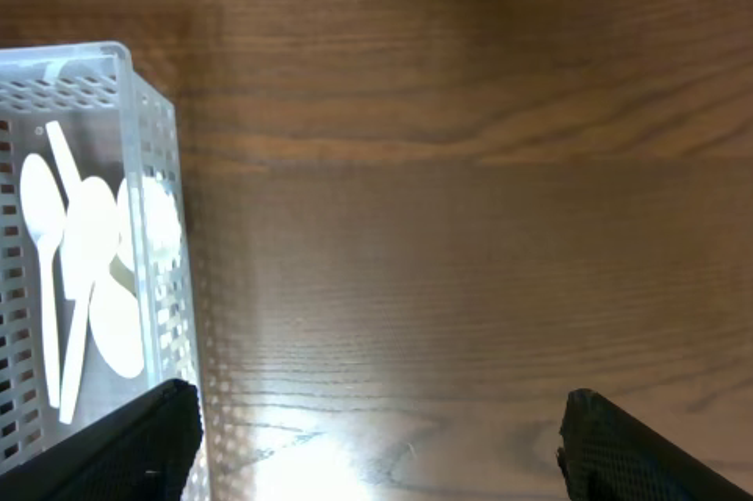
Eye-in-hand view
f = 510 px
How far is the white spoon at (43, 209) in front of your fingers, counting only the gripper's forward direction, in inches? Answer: 9.0
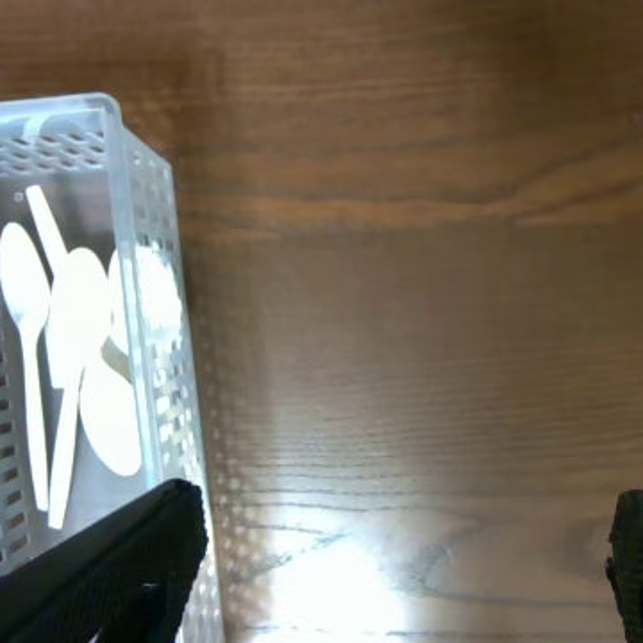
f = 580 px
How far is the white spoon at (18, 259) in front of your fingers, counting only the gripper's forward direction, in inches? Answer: 9.2
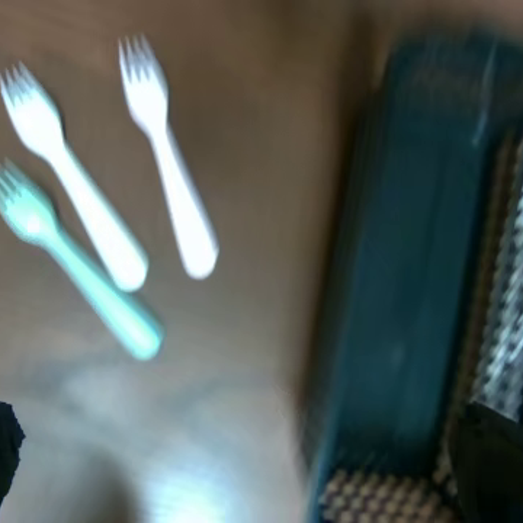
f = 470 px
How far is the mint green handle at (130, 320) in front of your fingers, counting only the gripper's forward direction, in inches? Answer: 7.9
